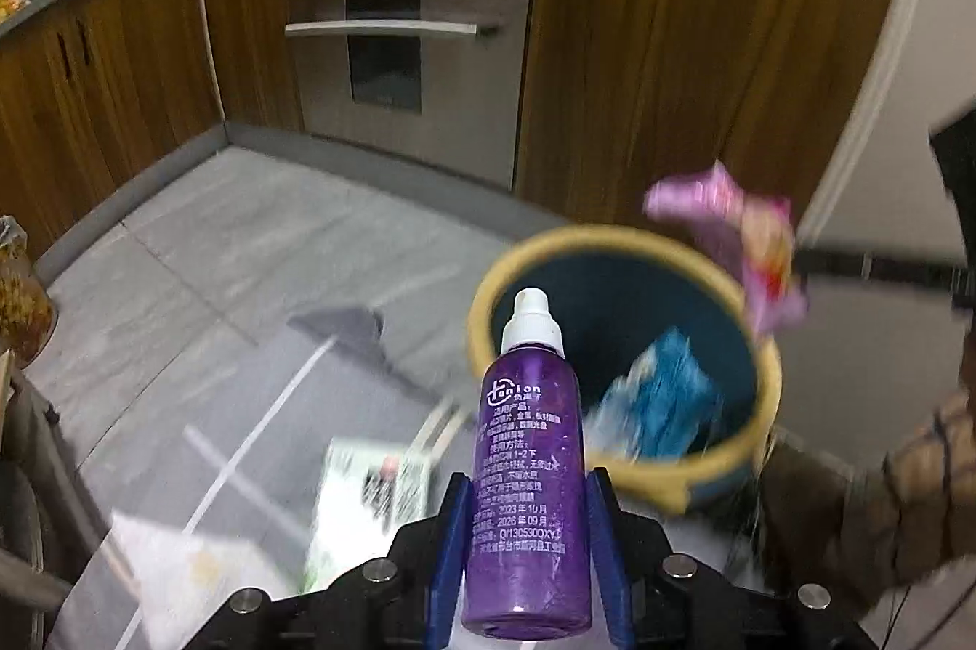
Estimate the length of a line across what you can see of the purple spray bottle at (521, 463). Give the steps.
Actual size ~ 2.9 cm
Endpoints: (474, 460), (585, 469)
Size in pixels = sqrt((585 - 474)**2 + (469 - 460)**2) = 111 px
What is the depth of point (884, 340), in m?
0.409
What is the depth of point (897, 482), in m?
0.336
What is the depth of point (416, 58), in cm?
59.8
